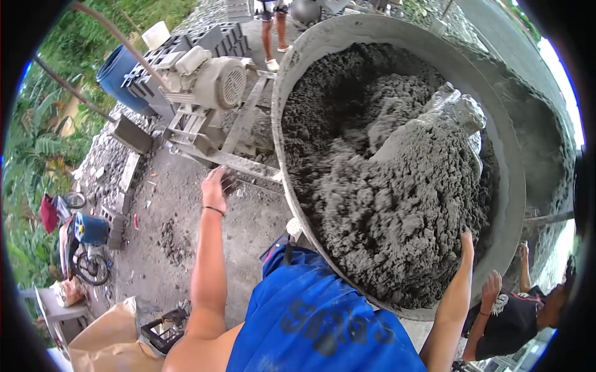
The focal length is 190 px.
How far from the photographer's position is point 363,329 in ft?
0.676

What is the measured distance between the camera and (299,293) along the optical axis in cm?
27.7

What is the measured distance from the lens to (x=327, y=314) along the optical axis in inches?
9.23

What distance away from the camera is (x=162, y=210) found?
60.59 inches

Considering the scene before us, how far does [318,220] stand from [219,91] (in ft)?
2.118

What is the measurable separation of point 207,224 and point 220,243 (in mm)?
56

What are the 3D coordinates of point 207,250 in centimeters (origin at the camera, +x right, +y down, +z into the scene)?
(-19.6, 12.9, 38.3)

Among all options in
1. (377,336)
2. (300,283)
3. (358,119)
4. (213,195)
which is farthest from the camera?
(358,119)

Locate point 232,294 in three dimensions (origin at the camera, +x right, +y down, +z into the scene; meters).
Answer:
(-0.526, 0.856, 1.390)

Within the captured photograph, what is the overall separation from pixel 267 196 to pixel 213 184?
108.6cm

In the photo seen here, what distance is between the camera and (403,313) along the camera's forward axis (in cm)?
39.3

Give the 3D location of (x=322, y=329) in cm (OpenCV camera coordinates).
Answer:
(3.5, 17.4, 19.8)

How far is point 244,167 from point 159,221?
49.13 inches

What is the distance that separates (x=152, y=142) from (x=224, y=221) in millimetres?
1287

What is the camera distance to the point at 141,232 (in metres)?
1.470

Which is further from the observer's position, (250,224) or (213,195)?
(250,224)

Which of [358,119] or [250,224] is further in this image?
[250,224]

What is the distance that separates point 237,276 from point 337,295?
1326 mm

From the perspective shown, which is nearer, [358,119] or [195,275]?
[195,275]

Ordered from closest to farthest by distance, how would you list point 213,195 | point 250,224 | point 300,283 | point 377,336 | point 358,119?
1. point 377,336
2. point 300,283
3. point 213,195
4. point 358,119
5. point 250,224

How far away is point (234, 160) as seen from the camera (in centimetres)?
99.3

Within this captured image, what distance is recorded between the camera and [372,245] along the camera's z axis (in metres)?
0.410

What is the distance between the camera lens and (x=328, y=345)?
0.557 ft
